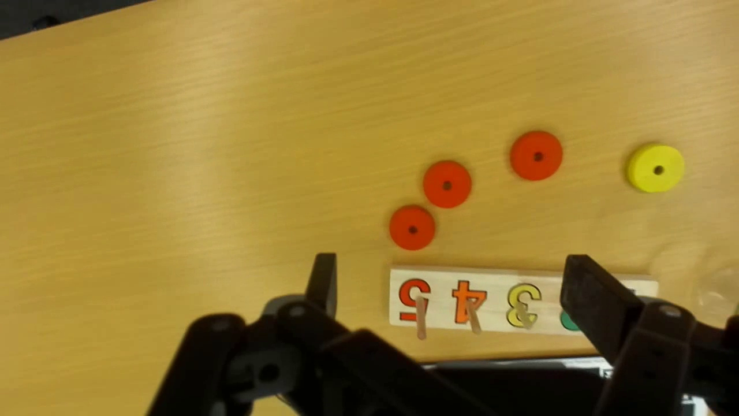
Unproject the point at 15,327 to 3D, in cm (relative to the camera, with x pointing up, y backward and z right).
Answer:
(-11.6, -41.8, -35.0)

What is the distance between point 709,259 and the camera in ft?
1.113

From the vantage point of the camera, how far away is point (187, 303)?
39.2cm

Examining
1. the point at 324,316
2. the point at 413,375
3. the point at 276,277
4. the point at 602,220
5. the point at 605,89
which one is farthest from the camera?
the point at 276,277

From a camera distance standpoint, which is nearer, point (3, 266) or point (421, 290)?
point (421, 290)

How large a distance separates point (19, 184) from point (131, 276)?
0.122 meters

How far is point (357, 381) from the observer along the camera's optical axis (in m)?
0.084

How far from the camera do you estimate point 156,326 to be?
0.403 metres

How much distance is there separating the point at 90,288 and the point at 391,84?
33.3cm

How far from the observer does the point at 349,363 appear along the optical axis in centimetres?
8.7

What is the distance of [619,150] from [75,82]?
16.73 inches

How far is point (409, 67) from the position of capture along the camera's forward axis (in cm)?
31.2

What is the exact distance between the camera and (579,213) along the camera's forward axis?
336mm

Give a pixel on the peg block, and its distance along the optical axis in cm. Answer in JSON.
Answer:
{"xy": [495, 305], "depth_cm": 35.4}

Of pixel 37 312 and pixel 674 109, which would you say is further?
pixel 37 312

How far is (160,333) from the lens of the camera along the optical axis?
0.405 metres

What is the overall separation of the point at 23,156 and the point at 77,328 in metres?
0.168

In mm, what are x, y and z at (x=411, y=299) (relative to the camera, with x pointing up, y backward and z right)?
(-75, -358, 34)
